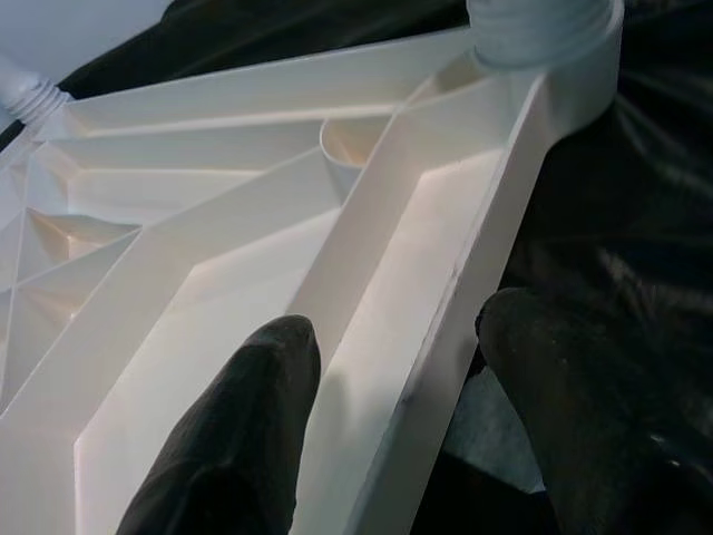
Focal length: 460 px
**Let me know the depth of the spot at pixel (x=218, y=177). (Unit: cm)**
about 27.0 centimeters

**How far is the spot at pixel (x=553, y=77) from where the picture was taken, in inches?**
about 5.9 inches

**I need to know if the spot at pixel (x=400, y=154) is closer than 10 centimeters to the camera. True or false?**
false

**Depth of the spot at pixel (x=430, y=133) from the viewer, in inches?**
about 7.3 inches

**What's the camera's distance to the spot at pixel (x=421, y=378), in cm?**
about 11.8 centimeters

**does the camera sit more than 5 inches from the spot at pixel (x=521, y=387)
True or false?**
false

